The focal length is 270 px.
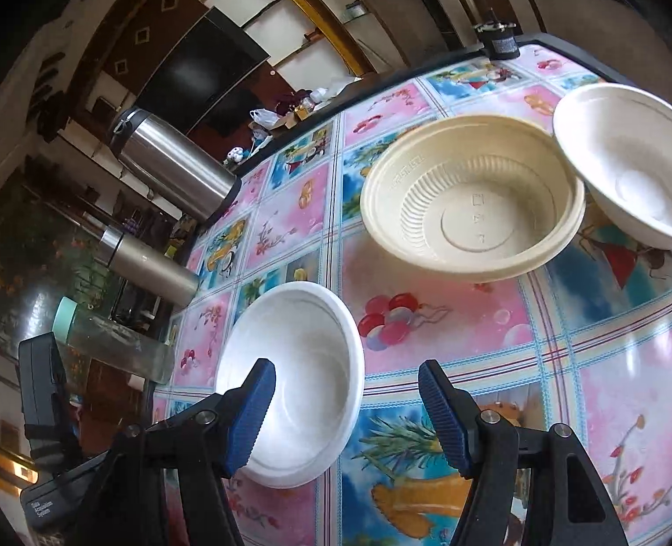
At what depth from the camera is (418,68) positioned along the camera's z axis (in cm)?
36.0

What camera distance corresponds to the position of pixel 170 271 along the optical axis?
0.38m

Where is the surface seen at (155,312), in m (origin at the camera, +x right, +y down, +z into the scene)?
(-1.368, 0.271, 1.702)

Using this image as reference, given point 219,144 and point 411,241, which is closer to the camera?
point 411,241

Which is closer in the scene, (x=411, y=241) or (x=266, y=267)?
(x=411, y=241)

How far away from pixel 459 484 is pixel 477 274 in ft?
0.37

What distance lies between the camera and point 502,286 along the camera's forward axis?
145 mm

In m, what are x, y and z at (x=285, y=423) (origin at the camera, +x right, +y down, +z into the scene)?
(-0.037, 0.106, 0.168)

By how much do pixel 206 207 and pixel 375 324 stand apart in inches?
17.75

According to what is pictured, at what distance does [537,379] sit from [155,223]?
213.8 cm

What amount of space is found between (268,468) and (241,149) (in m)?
2.65

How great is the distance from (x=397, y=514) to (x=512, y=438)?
11.0cm

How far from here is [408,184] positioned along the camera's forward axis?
20.0cm

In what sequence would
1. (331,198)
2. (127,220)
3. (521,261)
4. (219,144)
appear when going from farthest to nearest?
(127,220) > (219,144) > (331,198) > (521,261)

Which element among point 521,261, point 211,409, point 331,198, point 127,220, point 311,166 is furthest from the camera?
point 127,220

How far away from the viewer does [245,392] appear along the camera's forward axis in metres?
0.09

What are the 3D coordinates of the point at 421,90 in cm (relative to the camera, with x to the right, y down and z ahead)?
(12.1, -27.2, 32.0)

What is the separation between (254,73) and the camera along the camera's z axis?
171.6cm

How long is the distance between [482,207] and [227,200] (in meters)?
0.46

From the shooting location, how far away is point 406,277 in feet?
0.62

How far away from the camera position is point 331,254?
0.808 ft

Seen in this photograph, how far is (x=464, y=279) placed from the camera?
116 mm

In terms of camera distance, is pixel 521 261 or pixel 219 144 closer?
pixel 521 261
